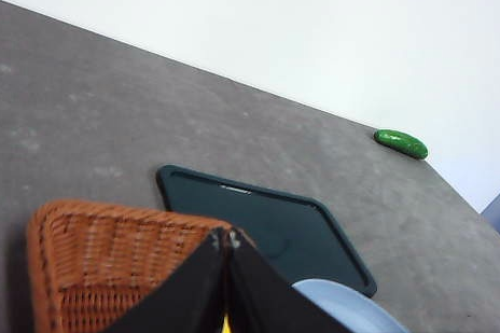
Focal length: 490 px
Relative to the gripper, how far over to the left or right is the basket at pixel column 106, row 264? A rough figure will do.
Should be 9 cm to the left.
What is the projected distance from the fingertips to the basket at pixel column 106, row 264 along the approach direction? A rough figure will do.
Roughly 21 cm.
